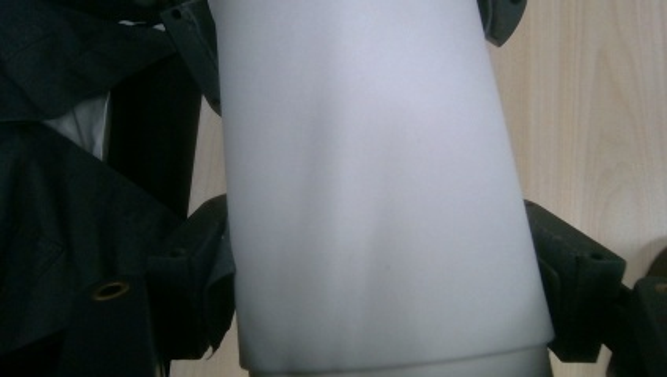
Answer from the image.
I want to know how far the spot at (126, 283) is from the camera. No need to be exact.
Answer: It's about 6 cm away.
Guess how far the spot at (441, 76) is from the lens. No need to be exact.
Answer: I'd say 7 cm.
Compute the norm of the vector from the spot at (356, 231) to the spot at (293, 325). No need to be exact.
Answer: About 2 cm, straight-line.
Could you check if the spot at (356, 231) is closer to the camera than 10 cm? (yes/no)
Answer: yes
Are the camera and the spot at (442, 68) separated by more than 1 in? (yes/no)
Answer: yes
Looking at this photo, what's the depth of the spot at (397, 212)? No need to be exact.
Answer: Maybe 6 cm.
